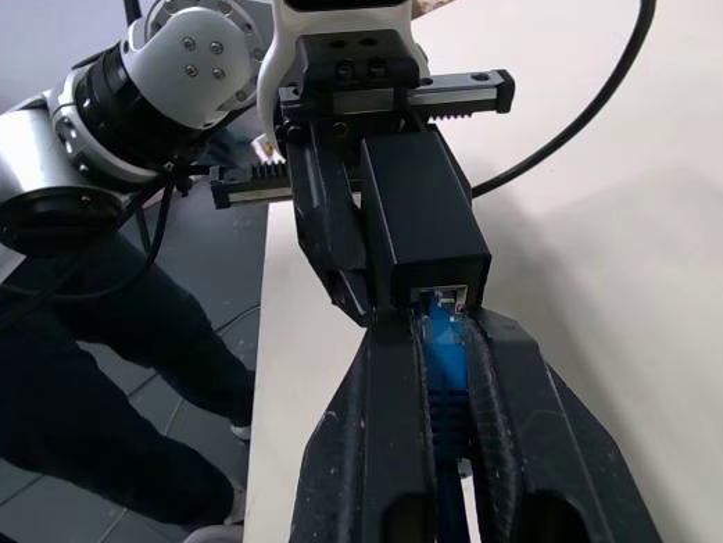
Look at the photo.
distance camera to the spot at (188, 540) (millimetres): 367
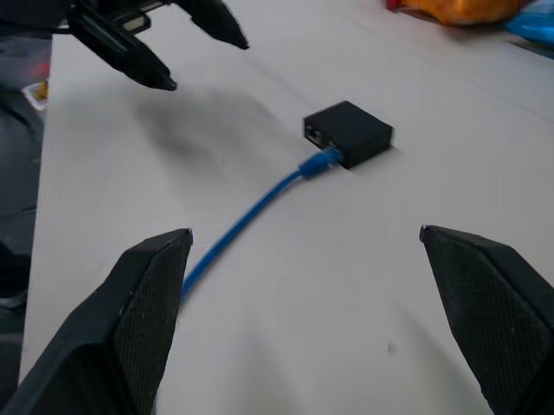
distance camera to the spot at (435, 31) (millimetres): 411
